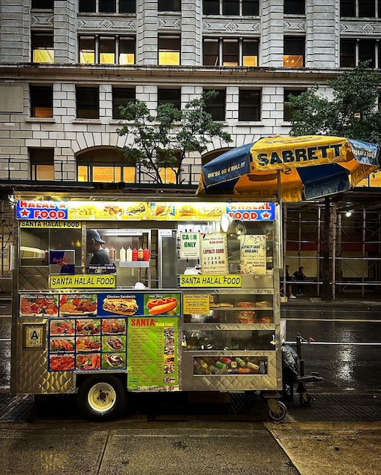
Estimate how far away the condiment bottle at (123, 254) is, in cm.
633.6
